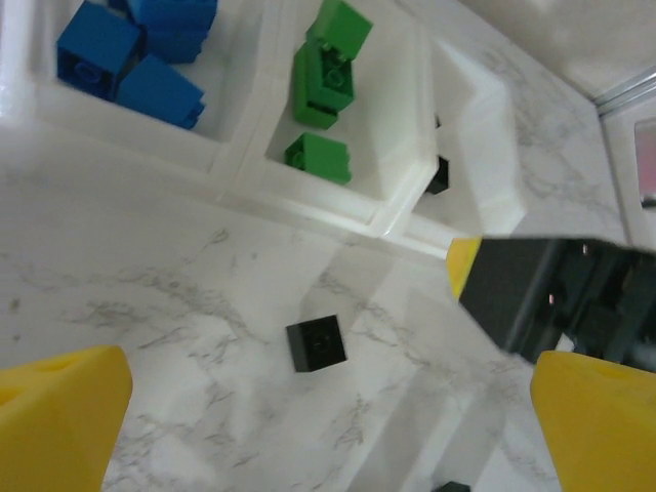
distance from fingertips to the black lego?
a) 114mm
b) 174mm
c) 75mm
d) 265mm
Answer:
b
